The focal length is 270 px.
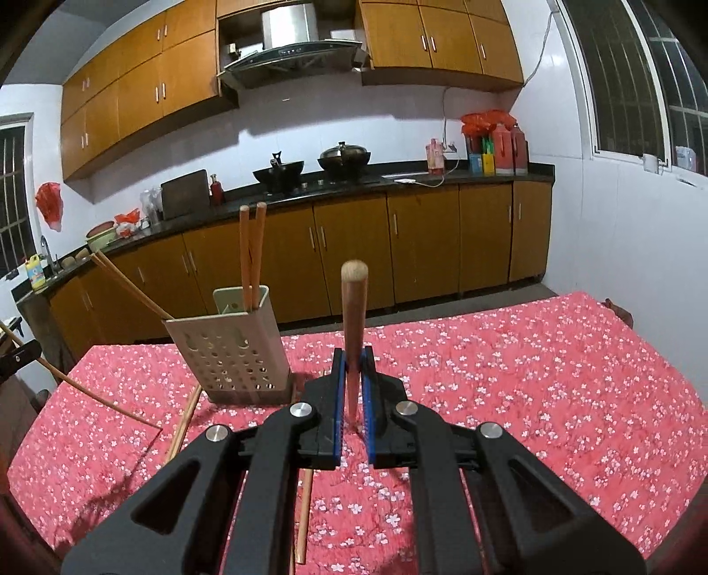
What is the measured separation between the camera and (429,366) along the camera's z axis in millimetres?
365

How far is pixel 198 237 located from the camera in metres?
1.330

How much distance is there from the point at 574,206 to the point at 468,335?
157.0cm

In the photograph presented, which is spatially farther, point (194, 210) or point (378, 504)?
point (194, 210)

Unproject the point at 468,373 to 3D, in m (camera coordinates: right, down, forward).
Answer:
(0.158, 0.119, 0.338)

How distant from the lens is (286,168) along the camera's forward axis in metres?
1.405

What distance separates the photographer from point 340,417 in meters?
0.079

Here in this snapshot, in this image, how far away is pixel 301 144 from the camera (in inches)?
67.10

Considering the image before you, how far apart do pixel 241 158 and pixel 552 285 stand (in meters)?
2.422

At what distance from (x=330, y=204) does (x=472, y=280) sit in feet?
3.246

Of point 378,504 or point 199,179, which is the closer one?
point 378,504

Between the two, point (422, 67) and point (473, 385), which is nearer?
point (473, 385)

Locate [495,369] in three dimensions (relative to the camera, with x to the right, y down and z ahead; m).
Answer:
(0.198, 0.115, 0.333)

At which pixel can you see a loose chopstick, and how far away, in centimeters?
[303, 518], 18.3 centimeters

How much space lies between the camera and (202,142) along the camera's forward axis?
159.7 cm

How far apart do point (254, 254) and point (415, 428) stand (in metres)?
0.197

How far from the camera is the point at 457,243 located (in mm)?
1505

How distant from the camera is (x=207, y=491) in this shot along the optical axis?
0.144 ft
